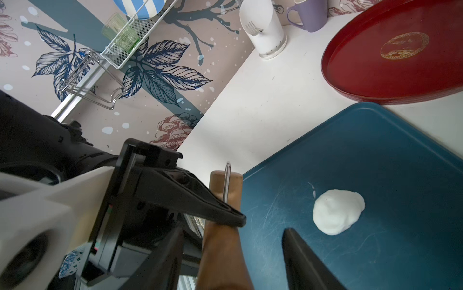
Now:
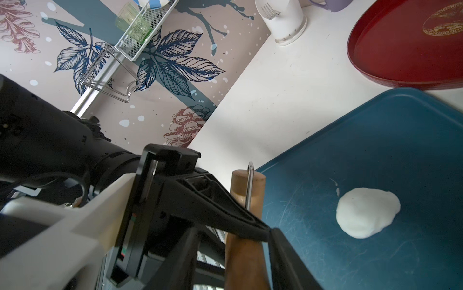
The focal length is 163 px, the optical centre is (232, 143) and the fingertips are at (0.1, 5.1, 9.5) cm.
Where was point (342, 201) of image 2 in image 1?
[318, 202]
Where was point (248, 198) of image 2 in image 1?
[226, 193]
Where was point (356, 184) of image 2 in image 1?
[329, 187]
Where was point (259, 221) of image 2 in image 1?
[235, 211]
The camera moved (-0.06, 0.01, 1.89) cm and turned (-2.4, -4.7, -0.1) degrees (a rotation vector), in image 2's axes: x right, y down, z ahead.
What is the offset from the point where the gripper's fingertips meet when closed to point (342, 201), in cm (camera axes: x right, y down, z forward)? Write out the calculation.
Match in image 1: (318, 202)
Lens distortion: small
Corrected for the turn = (318, 202) rotated by (2.4, 4.7, 0.1) degrees = (334, 197)
Parallax in x = 334 - 342 = -8 px, too small to triangulate
Estimated depth ≈ 25.7 cm
Right of the camera ≈ 17.5 cm
Down from the camera ≈ 8.6 cm
Offset = (right, down, depth) - fingertips = (17.5, 8.6, 25.7) - (0.1, 5.1, 9.5) = (17.4, 3.5, 16.2) cm
Between the fingers? no
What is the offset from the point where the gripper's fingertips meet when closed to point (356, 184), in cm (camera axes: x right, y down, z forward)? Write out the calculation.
Match in image 1: (329, 187)
Lens distortion: small
Corrected for the turn = (329, 187) rotated by (2.4, 4.7, 0.1) degrees = (347, 182)
Parallax in x = 347 - 356 = -9 px, too small to triangulate
Estimated depth ≈ 26.3 cm
Right of the camera ≈ 20.2 cm
Down from the camera ≈ 6.3 cm
Offset = (right, down, depth) - fingertips = (20.2, 6.3, 26.3) - (0.1, 5.1, 9.5) = (20.1, 1.2, 16.8) cm
Between the fingers? no
